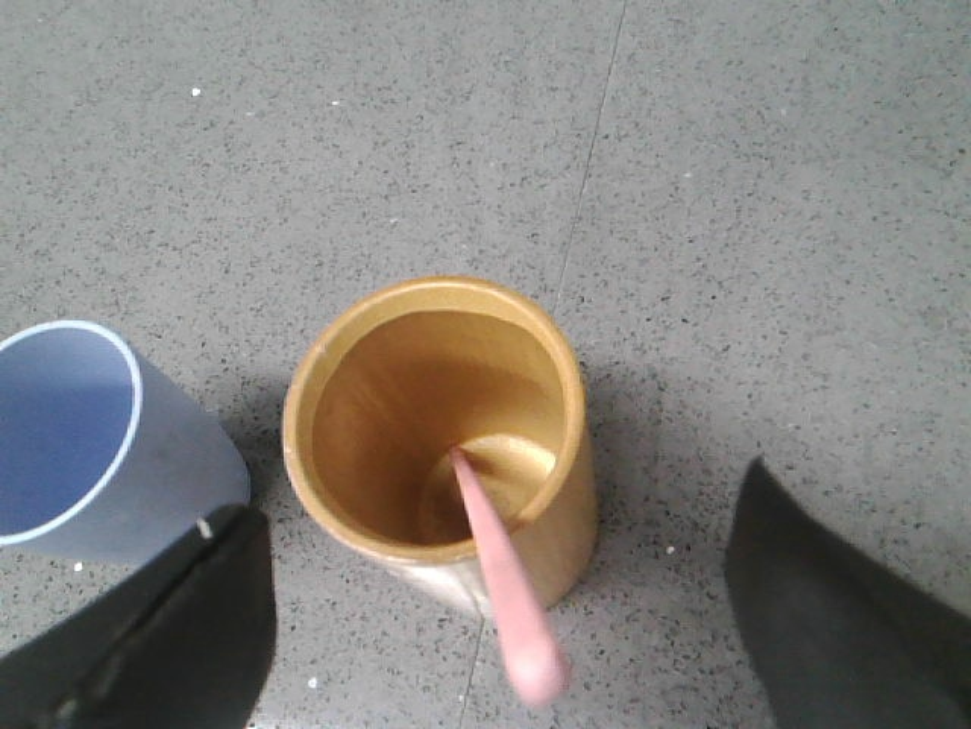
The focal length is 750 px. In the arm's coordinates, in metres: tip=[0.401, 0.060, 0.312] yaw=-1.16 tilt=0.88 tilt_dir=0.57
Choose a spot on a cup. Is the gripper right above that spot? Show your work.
Cup: at (440, 363)
Where the gripper would land: (518, 575)
Error right in the picture ≈ -0.037 m
Error up in the picture ≈ 0.088 m
Picture right, in the arm's axes = (cos(yaw), sin(yaw)) = (cos(-1.16), sin(-1.16)) = (0.399, -0.917)
Picture up, in the arm's axes = (-sin(yaw), cos(yaw)) = (0.917, 0.399)
Move = error right × picture right + error up × picture up = -0.037 × (0.399, -0.917) + 0.088 × (0.917, 0.399) = (0.066, 0.069) m
New position = tip + move = (0.401, 0.060) + (0.066, 0.069) = (0.467, 0.129) m
Distance to move = √(0.066² + 0.069²) = 0.095 m
Lined up (within 0.02 m)? 0.095 ≥ 0.02, so no
